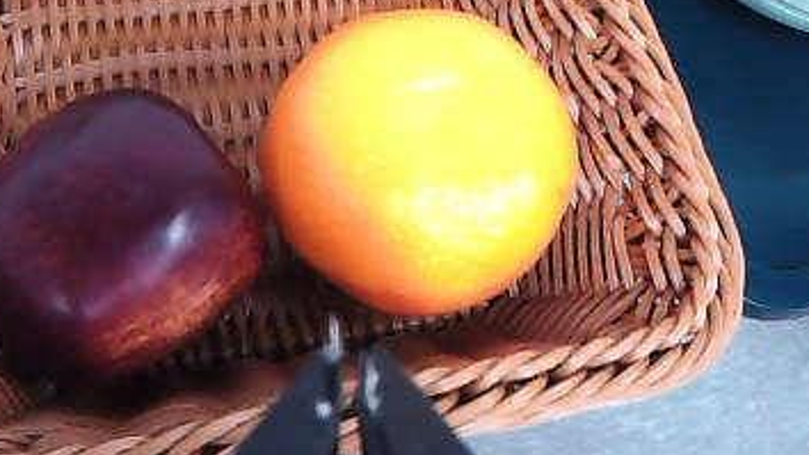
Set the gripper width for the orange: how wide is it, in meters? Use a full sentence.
The breadth of the orange is about 0.073 metres.

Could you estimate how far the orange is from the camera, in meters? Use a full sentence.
The range from the camera to the orange is 0.234 metres.

